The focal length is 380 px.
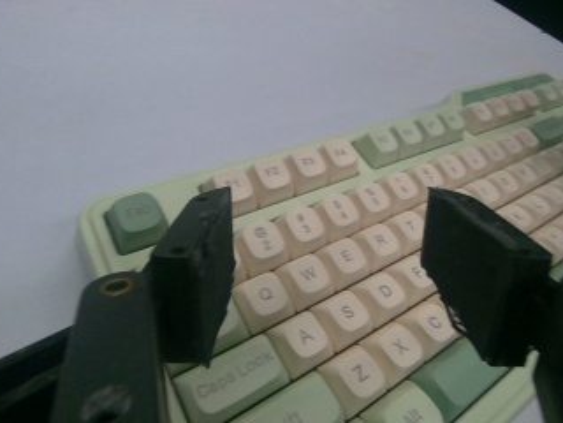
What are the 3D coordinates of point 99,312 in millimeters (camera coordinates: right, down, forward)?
(-30, 17, 63)

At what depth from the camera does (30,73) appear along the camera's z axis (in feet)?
0.766

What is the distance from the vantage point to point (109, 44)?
269 millimetres

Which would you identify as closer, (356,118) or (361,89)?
(356,118)

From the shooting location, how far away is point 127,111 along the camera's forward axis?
8.95 inches

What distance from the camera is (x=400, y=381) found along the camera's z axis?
0.422 ft

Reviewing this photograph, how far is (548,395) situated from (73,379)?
74 millimetres

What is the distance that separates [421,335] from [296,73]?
0.723ft

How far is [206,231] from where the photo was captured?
8.0cm

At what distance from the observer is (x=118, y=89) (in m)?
0.240

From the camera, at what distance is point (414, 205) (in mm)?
179

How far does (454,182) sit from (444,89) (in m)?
0.167

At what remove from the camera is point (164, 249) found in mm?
73

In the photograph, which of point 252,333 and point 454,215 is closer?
point 454,215

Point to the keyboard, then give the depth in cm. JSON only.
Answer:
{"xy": [375, 230], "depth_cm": 16.1}

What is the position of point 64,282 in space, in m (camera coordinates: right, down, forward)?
(-0.087, 0.029, 0.155)

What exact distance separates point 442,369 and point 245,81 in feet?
0.716

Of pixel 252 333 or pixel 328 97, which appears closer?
pixel 252 333
